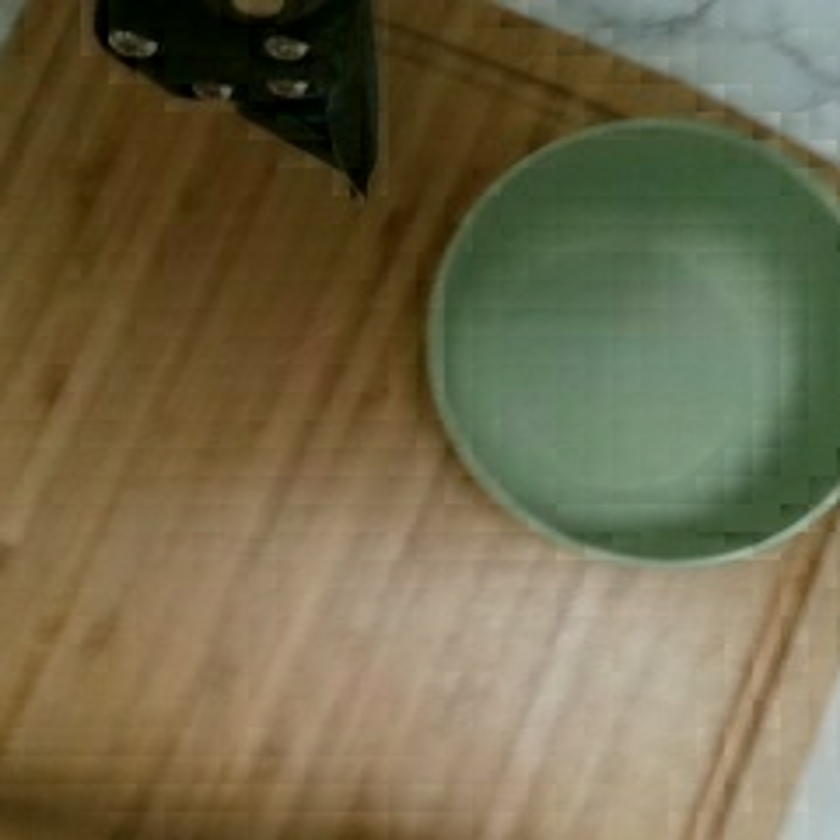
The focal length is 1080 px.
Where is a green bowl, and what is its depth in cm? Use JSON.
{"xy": [663, 320], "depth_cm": 31.3}
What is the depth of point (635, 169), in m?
0.287
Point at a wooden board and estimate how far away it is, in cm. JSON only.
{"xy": [152, 603], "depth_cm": 31.4}
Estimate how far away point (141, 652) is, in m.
0.313
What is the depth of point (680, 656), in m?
0.309
